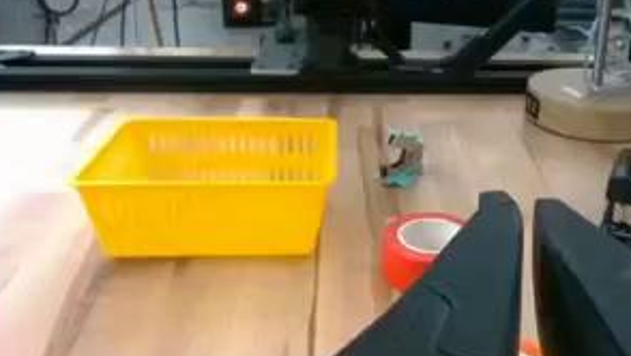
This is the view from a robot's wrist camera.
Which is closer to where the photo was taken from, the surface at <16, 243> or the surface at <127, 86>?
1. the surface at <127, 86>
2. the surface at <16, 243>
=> 2
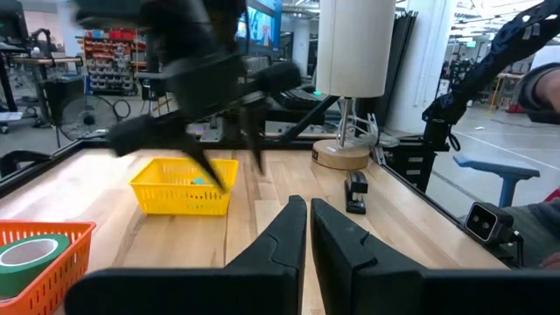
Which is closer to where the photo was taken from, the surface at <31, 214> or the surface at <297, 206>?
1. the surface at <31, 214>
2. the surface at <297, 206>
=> 2
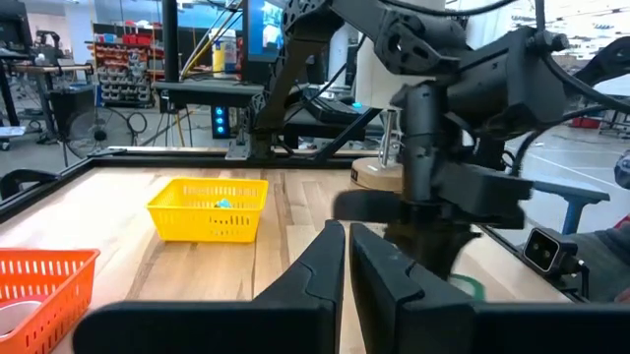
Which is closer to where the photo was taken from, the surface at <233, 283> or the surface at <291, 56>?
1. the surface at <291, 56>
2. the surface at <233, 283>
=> 2
